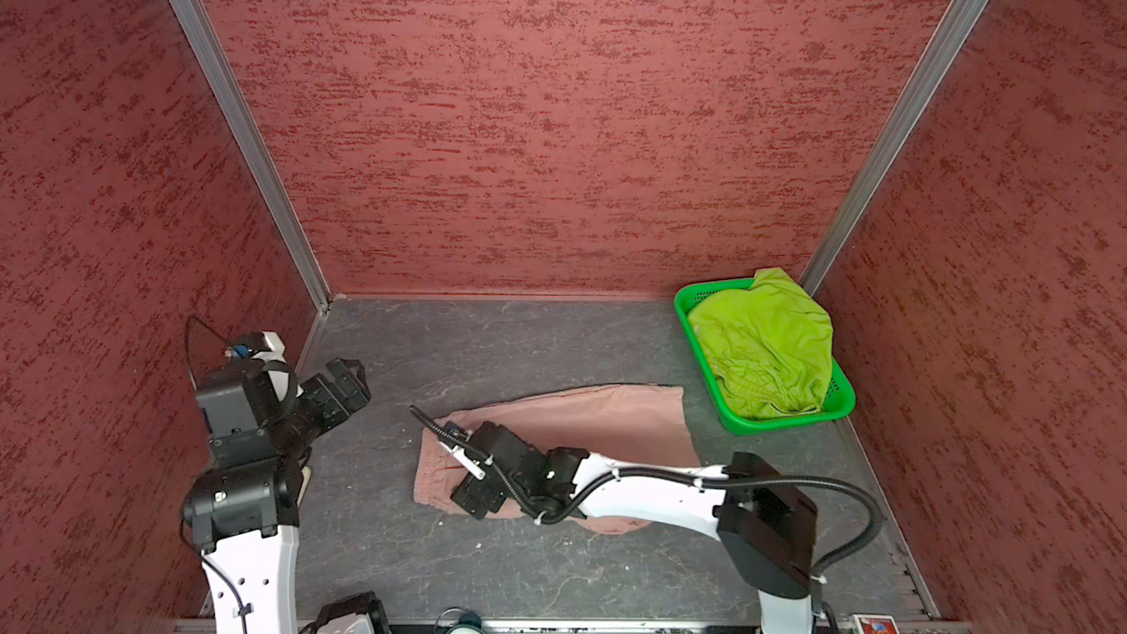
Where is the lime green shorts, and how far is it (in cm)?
(760, 343), 108.8 cm
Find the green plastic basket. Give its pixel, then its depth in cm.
(688, 298), 113.0 cm
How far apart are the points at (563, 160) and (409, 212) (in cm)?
34.7
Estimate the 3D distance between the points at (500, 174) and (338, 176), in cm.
32.9
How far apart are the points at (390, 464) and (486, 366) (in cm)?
28.9
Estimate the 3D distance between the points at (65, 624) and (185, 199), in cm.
59.5
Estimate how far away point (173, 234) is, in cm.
76.4
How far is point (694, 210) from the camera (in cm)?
106.5
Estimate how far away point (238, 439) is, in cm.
46.8
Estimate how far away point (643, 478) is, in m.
0.55
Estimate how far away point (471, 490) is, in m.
0.74
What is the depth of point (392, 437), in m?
0.99
